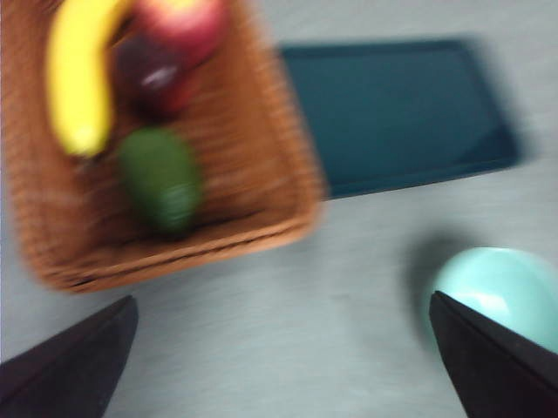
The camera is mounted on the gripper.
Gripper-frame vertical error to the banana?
Looks like 6.2 cm up.
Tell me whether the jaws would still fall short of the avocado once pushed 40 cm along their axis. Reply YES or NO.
NO
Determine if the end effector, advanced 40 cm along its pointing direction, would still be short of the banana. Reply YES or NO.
NO
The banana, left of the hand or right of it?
Left, judging by the image.
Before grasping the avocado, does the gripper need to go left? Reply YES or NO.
YES
